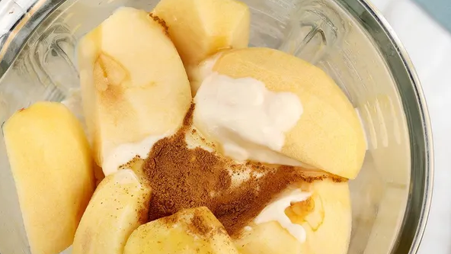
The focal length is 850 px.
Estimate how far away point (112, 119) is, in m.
0.279
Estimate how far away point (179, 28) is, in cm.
28.8
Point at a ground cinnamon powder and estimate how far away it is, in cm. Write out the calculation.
Pixel: (211, 181)
Edges: (142, 168), (316, 178)
Size in pixels = sqrt((316 - 142)^2 + (178 - 168)^2) = 174 px
Actual size ≈ 5.8 cm
Depth = focal length * actual size / size in pixels = 850 * 5.8 / 174 = 28.3 cm
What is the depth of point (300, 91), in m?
0.269
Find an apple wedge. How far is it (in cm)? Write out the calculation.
Pixel: (281, 109)
Edges: (200, 75), (365, 146)
Size in pixels = sqrt((365 - 200)^2 + (146 - 75)^2) = 180 px
Actual size ≈ 5.7 cm
Depth = focal length * actual size / size in pixels = 850 * 5.7 / 180 = 26.9 cm
